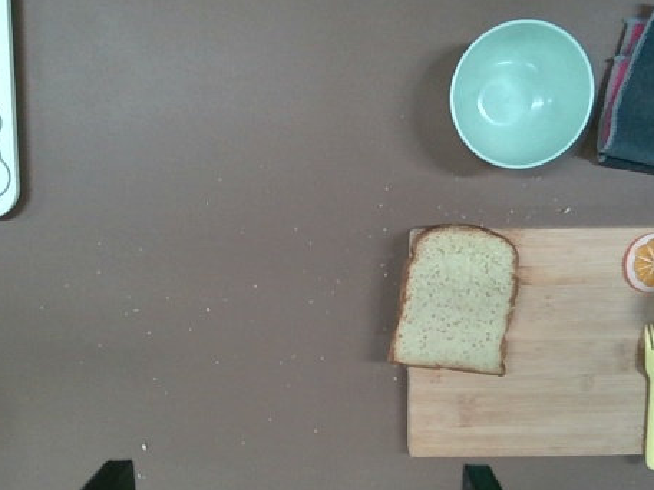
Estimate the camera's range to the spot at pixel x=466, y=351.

52.4 cm

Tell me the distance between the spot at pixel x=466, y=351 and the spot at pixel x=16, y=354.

46.6 cm

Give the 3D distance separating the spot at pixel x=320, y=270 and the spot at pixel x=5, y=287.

32.5 cm

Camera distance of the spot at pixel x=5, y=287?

57.2 cm

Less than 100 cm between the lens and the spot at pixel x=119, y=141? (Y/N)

Y

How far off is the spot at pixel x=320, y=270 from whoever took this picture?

55.2 cm

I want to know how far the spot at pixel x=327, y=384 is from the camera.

57.1 cm

